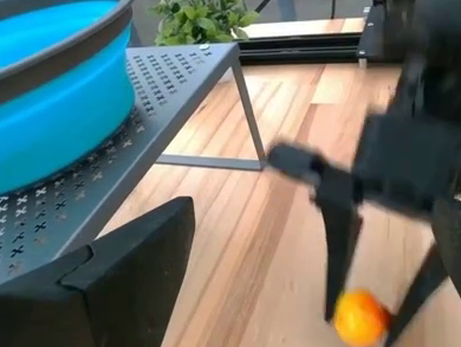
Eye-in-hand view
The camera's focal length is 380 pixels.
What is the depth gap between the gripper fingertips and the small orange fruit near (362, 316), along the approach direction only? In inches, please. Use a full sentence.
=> Counting only the direction the gripper points, the small orange fruit near (362, 316) is ahead of the jaw tips by 3.3in.
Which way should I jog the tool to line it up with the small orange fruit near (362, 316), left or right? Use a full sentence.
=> The small orange fruit near (362, 316) is positioned to the gripper's right.
